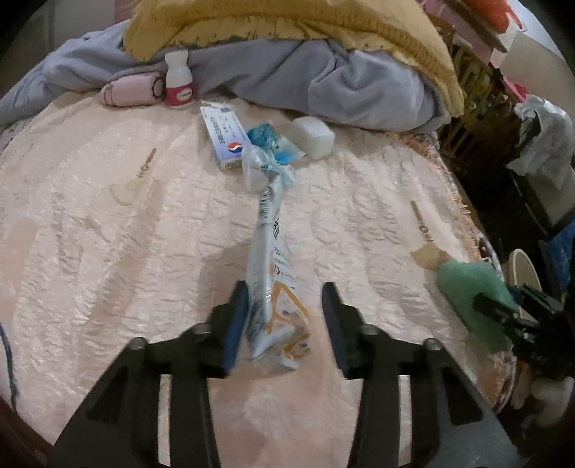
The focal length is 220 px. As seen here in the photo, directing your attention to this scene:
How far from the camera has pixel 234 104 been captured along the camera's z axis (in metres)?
0.31

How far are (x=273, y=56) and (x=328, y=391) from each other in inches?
15.61

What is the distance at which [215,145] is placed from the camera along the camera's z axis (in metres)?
0.24

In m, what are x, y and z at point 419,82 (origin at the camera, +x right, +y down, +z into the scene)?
(0.222, -0.252, 0.248)

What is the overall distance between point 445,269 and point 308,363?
165 millimetres

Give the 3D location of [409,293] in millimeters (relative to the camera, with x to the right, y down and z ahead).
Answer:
(119, 55, 183)

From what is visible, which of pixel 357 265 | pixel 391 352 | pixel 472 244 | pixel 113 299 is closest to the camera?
pixel 391 352

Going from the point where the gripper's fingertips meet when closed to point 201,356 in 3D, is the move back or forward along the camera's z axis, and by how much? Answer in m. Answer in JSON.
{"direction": "back", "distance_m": 0.064}

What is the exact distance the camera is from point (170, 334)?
0.455ft

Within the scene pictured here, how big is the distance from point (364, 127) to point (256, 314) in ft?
1.05

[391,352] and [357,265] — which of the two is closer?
[391,352]

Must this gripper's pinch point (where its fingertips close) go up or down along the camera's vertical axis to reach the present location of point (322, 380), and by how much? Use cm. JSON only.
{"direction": "down", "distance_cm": 7.2}

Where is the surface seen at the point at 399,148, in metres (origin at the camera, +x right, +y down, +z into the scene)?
(0.185, -0.141, 0.304)

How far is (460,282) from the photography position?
0.16 metres

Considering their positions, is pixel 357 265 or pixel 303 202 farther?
pixel 303 202

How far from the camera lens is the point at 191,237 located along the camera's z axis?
191mm

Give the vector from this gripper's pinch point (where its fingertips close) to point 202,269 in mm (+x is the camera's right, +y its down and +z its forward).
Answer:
(-69, -6, 45)

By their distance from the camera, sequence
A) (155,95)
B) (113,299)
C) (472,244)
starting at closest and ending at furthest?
(113,299) < (472,244) < (155,95)

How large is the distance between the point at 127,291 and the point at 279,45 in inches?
14.16

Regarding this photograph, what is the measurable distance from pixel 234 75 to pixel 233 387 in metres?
0.39

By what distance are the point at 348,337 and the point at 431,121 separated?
405 mm

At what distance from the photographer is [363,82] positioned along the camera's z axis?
8.89 inches

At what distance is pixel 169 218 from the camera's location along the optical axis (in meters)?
0.20

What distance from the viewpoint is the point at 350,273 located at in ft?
0.65

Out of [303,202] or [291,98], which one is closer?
[303,202]

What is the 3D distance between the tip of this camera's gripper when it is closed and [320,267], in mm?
75

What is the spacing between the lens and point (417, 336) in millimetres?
158
